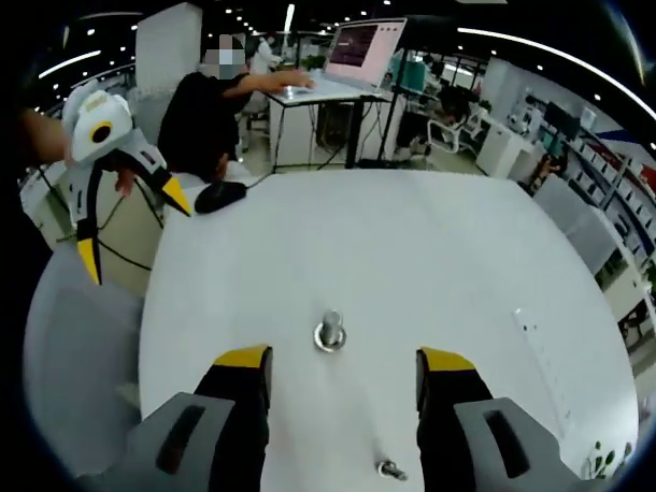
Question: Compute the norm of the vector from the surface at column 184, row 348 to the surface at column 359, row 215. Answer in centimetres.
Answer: 35.6 cm

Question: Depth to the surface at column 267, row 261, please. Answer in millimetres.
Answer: 325 mm

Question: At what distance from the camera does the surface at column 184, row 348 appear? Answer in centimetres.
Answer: 22.0 cm

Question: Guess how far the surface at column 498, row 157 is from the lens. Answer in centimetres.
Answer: 212.9 cm

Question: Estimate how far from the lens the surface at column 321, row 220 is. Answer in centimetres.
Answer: 39.5 cm

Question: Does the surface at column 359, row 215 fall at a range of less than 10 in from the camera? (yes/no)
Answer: no

